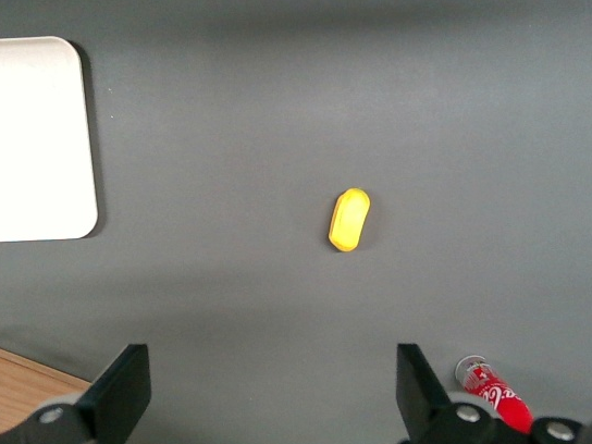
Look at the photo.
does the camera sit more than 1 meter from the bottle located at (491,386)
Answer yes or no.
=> No.
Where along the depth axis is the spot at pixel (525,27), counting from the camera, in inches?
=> ~21.5 inches.
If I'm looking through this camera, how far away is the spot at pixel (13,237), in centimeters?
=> ~57.8 centimeters.
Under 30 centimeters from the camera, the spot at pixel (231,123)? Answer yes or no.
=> No.
